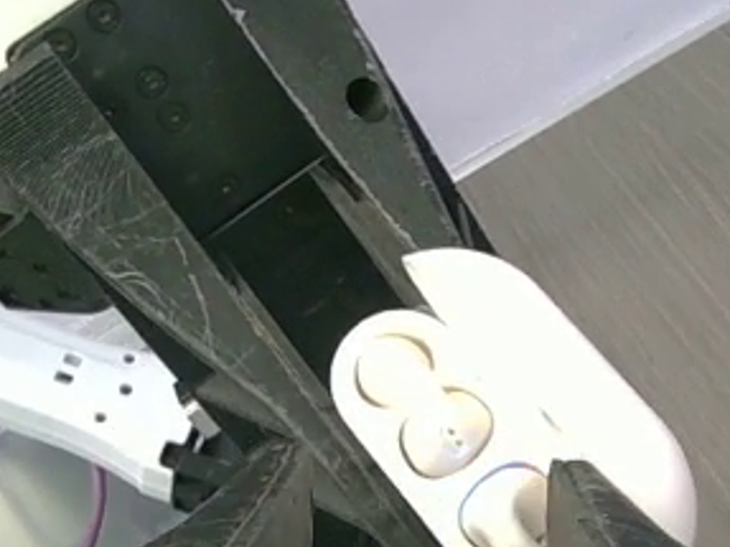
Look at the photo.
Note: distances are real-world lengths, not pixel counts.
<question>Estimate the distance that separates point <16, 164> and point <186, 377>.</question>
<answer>5.2 centimetres.</answer>
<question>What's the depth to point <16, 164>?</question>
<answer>18.4 centimetres.</answer>
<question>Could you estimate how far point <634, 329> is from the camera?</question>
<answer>59.6 centimetres.</answer>
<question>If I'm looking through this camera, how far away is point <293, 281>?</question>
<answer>22.3 centimetres.</answer>
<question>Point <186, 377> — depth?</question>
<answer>20.4 centimetres.</answer>
